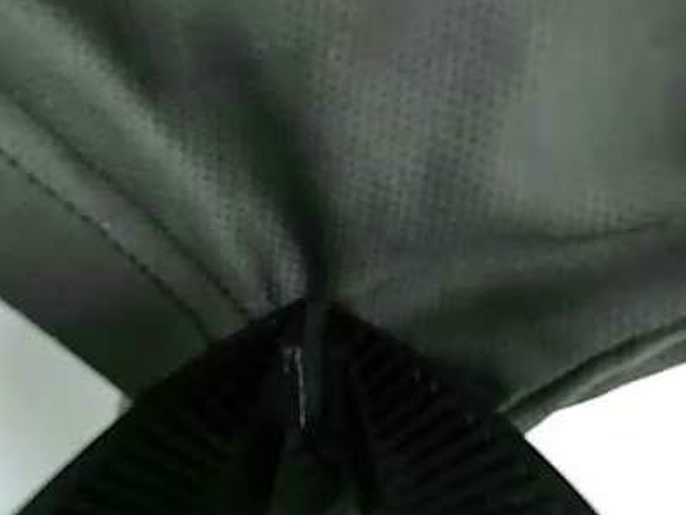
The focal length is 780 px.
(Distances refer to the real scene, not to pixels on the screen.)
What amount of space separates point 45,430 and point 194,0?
0.07 meters

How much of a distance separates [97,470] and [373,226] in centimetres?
5.6

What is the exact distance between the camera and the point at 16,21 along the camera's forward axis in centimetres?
10.5

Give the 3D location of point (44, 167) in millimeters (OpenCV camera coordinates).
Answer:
(-43, -13, 113)

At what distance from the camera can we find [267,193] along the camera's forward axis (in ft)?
0.40

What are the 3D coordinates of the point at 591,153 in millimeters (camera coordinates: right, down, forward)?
(40, -17, 125)

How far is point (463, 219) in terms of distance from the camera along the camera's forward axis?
127 millimetres

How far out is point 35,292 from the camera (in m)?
0.12

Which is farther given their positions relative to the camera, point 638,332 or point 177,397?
point 638,332

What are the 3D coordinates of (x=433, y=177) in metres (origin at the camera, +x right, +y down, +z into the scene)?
(0.014, -0.013, 0.122)

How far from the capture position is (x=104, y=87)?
11.0 centimetres

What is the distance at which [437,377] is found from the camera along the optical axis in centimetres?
11.1

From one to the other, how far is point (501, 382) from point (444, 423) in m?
0.04

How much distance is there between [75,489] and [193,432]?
0.051ft

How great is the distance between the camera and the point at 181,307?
123mm

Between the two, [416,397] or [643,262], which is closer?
[416,397]

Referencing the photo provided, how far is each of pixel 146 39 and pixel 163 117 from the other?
0.037 ft

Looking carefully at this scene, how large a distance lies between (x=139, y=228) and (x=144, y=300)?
11mm

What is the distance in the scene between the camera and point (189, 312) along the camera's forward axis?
12.3 centimetres

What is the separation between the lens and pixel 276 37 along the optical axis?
109 millimetres
